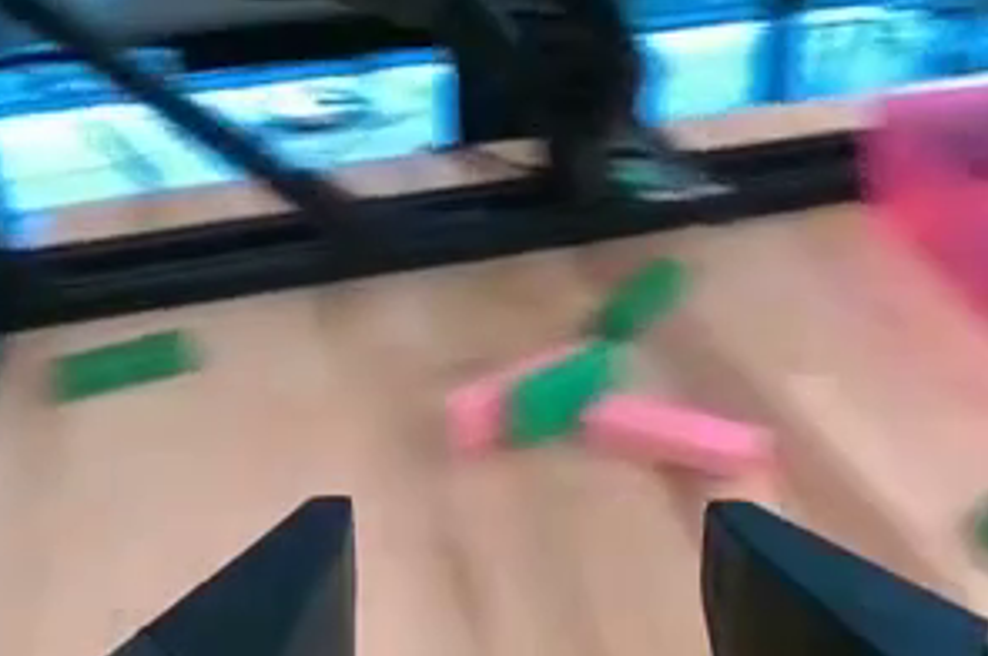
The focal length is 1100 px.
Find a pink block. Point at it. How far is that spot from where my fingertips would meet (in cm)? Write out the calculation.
Where the fingertips would meet: pixel (563, 542), depth ≈ 10.9 cm
Pink block: pixel (638, 426), depth ≈ 48.7 cm
Ahead = object depth - fingertip depth = 48.7 - 10.9 = 37.8 cm
Right of the fingertips ≈ 7.0 cm
Down from the fingertips ≈ 1.3 cm
Distance = √(ahead² + right² + down²) = √(37.8² + 7.0² + 1.3²) = 38.5 cm
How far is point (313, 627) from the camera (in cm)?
8.0
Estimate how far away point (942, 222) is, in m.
0.610
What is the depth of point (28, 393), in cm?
57.6
